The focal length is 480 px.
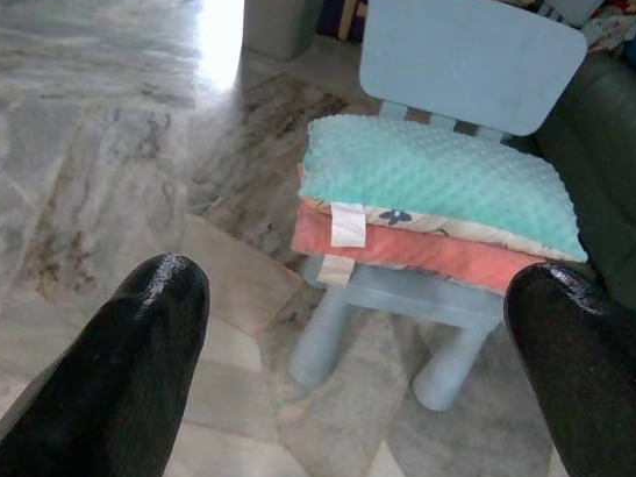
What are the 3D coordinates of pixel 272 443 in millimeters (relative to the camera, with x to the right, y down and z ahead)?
(-79, 362, 825)

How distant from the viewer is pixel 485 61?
0.788m

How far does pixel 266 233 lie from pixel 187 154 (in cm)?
36.5

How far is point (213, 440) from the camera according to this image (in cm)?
80.7

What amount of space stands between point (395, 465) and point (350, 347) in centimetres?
24.9

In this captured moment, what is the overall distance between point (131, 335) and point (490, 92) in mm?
853

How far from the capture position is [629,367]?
6.7 cm

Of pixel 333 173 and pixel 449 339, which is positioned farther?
pixel 449 339

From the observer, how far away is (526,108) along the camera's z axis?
2.709ft

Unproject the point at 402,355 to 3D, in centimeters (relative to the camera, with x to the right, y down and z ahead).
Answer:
(18.3, 25.4, 101.4)

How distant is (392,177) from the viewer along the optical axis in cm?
67.9

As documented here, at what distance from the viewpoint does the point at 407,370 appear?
0.989 m

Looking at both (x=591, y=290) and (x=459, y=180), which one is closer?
(x=591, y=290)

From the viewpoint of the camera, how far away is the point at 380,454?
850mm

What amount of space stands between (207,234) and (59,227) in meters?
0.319

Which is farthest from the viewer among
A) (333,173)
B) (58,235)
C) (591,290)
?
(58,235)

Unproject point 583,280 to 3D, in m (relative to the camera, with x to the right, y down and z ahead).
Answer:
(0.049, 0.008, 0.087)

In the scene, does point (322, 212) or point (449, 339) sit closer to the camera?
point (322, 212)

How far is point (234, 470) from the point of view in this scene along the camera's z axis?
2.560ft

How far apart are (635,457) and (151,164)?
52.55 inches

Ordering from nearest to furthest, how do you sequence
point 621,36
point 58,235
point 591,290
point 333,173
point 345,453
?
point 591,290, point 333,173, point 345,453, point 58,235, point 621,36

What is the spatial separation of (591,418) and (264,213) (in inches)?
46.76

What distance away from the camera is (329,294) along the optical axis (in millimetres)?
776
